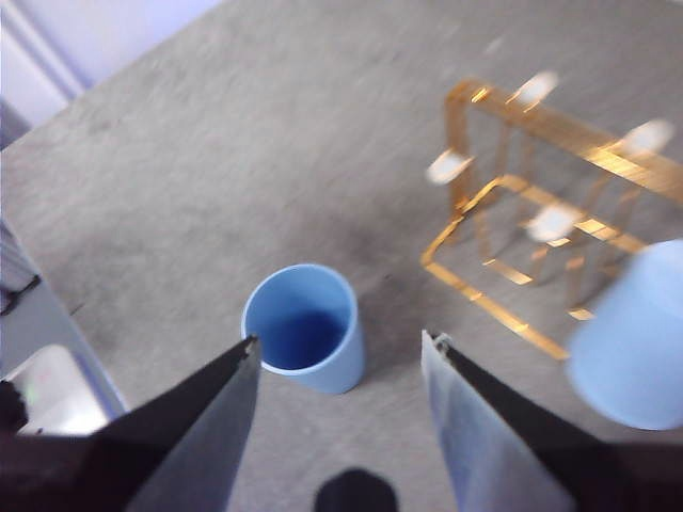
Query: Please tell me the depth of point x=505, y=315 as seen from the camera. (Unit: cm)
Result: 41.5
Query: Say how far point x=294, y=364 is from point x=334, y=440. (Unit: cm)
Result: 6.9
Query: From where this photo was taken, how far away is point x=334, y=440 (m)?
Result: 0.389
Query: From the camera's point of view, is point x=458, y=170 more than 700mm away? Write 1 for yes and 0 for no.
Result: 0
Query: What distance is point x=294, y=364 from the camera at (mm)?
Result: 400
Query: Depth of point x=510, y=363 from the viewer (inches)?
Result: 15.5
